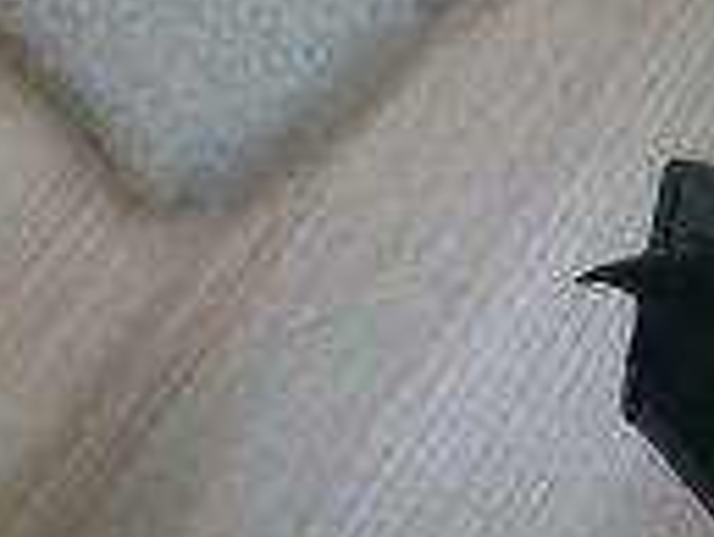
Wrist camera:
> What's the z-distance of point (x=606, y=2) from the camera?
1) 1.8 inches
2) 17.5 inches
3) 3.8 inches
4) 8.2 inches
4
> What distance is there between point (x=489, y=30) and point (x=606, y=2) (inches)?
0.8 inches
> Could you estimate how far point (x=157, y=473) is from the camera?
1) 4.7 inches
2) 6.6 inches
2
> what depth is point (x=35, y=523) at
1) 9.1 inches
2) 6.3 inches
2
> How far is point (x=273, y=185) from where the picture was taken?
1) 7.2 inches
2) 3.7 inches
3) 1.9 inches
1
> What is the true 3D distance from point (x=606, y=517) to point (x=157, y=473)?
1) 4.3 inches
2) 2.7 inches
2
